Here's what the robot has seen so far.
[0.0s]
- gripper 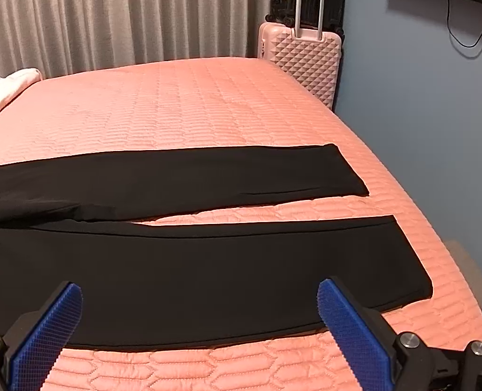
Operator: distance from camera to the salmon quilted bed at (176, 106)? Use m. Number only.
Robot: 0.719
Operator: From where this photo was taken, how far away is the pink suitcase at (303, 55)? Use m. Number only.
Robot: 1.277
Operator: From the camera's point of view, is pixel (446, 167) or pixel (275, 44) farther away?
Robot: pixel (275, 44)
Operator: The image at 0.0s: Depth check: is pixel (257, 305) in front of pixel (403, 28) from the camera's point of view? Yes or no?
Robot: Yes
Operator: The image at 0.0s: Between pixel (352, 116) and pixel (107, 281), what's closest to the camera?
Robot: pixel (107, 281)
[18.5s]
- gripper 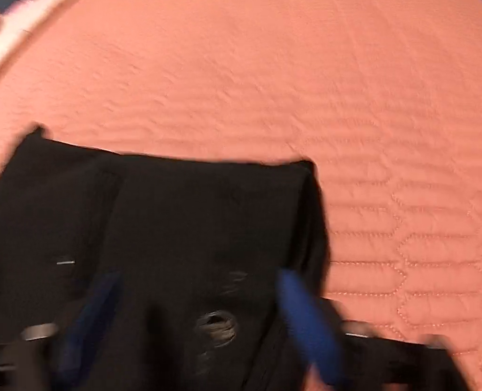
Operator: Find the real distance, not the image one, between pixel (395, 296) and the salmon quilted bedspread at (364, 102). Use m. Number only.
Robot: 0.113
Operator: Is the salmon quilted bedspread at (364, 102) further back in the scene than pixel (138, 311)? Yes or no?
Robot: Yes
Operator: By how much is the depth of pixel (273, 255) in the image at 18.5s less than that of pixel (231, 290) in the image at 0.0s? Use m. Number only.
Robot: 0.181
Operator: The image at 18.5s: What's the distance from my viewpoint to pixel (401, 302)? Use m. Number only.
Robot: 0.099
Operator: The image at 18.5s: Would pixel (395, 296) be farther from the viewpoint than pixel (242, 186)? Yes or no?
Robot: No
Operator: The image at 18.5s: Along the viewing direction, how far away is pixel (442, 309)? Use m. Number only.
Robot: 0.092
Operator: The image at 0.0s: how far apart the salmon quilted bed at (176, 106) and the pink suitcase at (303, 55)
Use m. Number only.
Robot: 0.863
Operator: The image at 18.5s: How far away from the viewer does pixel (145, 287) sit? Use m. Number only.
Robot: 0.126
